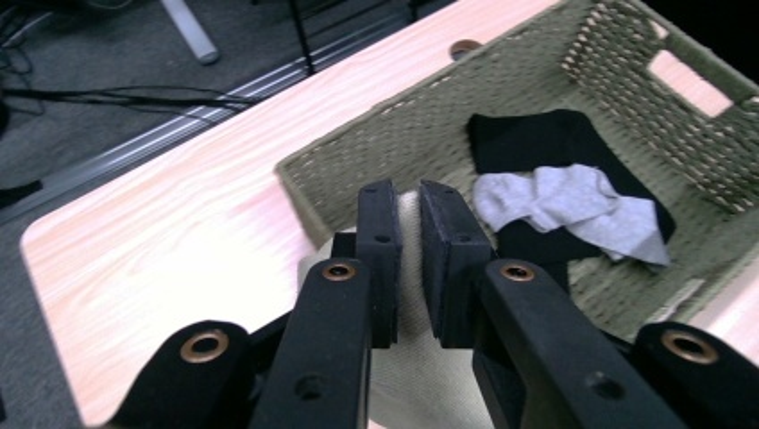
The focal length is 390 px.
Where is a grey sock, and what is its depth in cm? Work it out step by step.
Pixel: (573, 204)
Opposite edges: (476, 183), (657, 225)
Apparent size = sqrt((657 - 476)**2 + (225 - 183)**2) = 186 px
Actual size ~ 18.1 cm
Depth = focal length * actual size / apparent size = 390 * 18.1 / 186 = 38.0 cm
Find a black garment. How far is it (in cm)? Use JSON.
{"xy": [555, 138], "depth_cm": 43.6}
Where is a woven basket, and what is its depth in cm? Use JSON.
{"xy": [357, 143], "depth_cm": 34.0}
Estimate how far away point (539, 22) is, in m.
0.375
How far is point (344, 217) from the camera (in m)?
0.404
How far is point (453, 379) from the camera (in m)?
0.096
